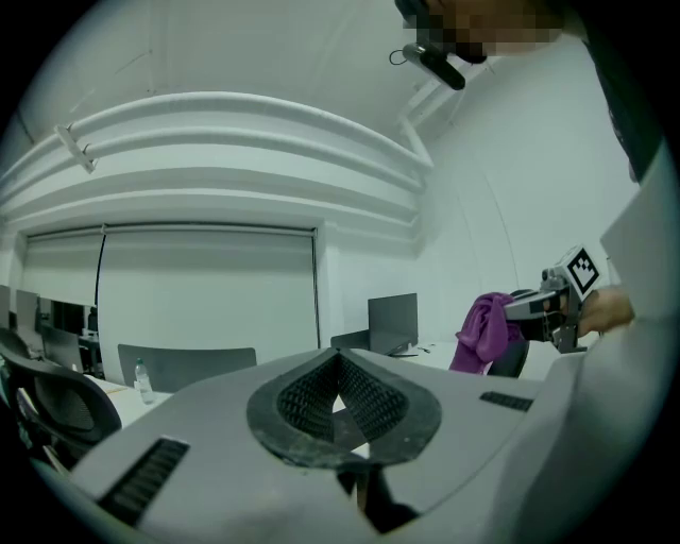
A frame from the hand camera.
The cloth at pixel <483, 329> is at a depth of 201 mm.
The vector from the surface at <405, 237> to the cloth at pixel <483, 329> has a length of 1465 mm.
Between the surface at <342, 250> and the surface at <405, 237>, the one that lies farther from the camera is the surface at <405, 237>.
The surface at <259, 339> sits 963 mm from the camera.
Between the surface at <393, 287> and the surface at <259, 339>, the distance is 1111 mm.
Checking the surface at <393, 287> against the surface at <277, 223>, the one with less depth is the surface at <277, 223>.
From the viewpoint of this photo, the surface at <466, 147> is 1065 mm away.
